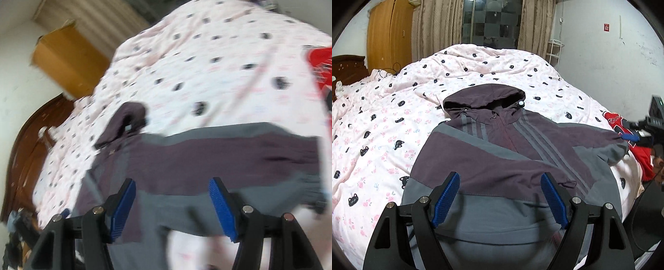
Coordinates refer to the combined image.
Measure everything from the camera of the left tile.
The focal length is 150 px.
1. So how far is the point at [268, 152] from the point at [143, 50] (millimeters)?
Roughly 813 millimeters
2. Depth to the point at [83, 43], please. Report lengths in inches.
Roughly 64.0 inches
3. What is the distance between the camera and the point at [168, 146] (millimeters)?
Roughly 283 millimeters
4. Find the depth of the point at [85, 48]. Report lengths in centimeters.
Roughly 164.5 centimeters
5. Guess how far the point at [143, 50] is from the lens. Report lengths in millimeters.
Roughly 738 millimeters
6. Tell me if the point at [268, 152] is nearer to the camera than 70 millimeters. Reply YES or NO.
NO
